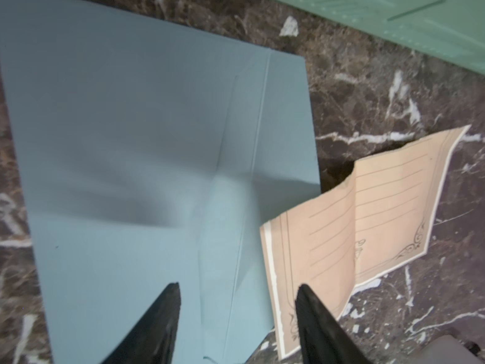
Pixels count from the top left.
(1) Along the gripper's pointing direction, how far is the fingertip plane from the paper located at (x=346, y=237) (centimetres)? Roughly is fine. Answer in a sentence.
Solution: Looking down the gripper's axis, the fingertips are behind the paper located at (x=346, y=237) by 6 centimeters.
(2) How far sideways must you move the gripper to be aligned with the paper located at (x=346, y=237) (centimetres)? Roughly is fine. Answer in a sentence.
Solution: The left/right displacement of the paper located at (x=346, y=237) relative to the tool tip is 8 centimeters to the right.
